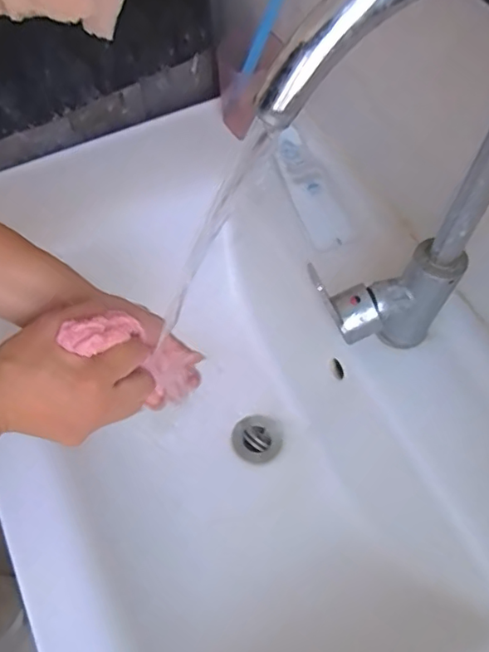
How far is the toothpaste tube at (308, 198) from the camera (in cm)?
59.7
